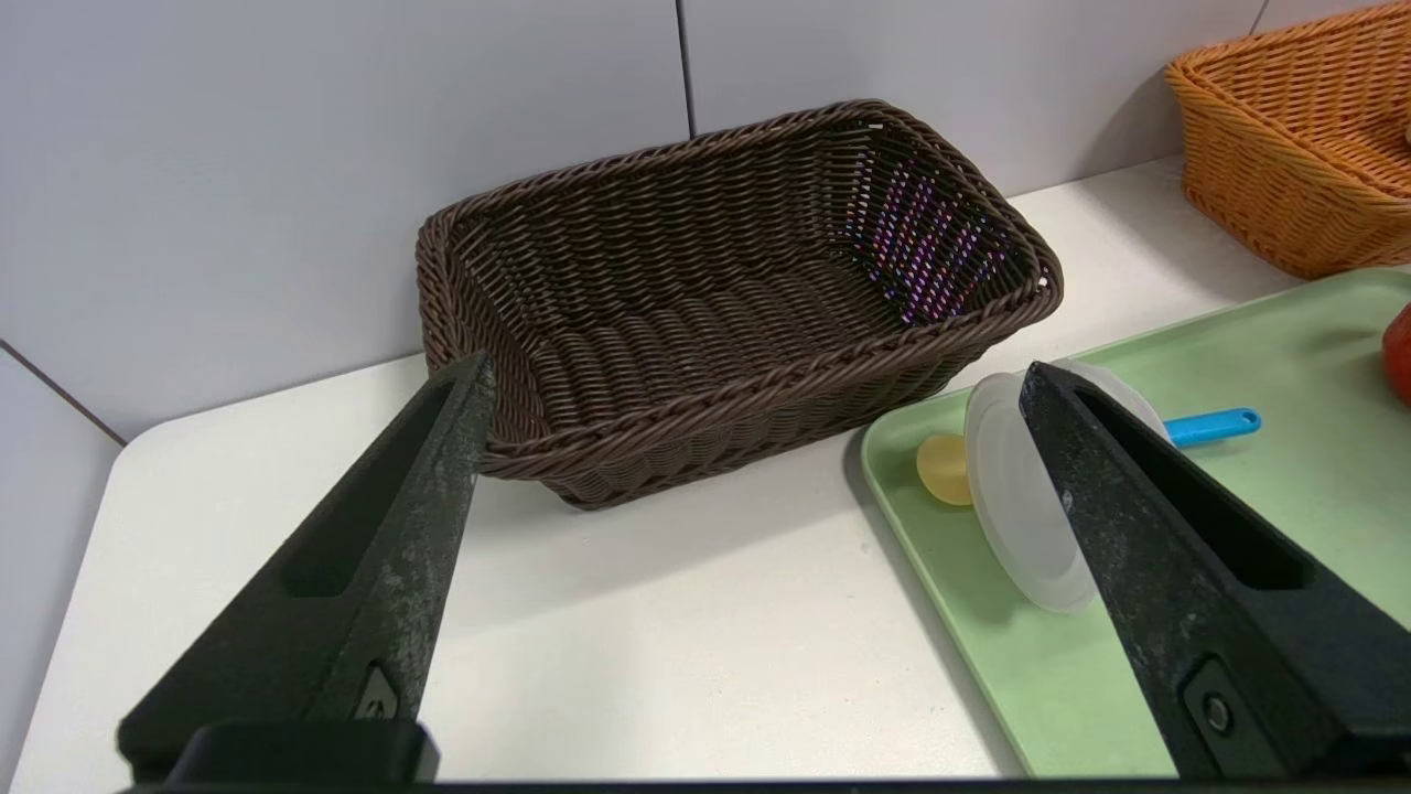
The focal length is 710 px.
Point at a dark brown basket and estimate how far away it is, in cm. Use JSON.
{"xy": [728, 298], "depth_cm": 47.3}
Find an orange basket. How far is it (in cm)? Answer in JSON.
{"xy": [1301, 145], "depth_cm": 40.3}
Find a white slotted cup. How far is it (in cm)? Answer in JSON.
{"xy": [1020, 497], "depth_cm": 31.7}
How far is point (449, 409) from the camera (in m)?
0.10
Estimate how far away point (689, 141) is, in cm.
42.2
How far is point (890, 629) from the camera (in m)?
0.33
